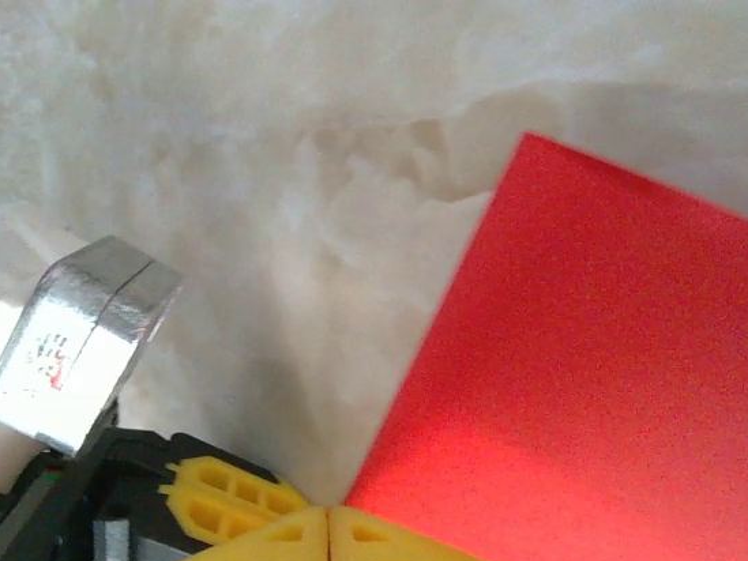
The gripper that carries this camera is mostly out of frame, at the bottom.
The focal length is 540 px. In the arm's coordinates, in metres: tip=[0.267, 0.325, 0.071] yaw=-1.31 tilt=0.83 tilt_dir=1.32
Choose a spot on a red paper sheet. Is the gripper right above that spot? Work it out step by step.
Red paper sheet: pixel (570, 435)
Spot straight below the gripper: (489, 455)
Offset right in the picture ≈ 0.019 m
Offset up in the picture ≈ 0.009 m
Picture right, in the arm's axes = (cos(yaw), sin(yaw)) = (cos(-1.31), sin(-1.31)) = (0.258, -0.966)
Picture up, in the arm's axes = (-sin(yaw), cos(yaw)) = (0.966, 0.258)
Move = offset right × picture right + offset up × picture up = 0.019 × (0.258, -0.966) + 0.009 × (0.966, 0.258) = (0.014, -0.016) m
Goal = tip + move = (0.267, 0.325) + (0.014, -0.016) = (0.281, 0.309) m
Length of the move = √(0.014² + (-0.016)²) = 0.021 m
Lined up (within 0.02 m)? 0.021 ≥ 0.02, so no
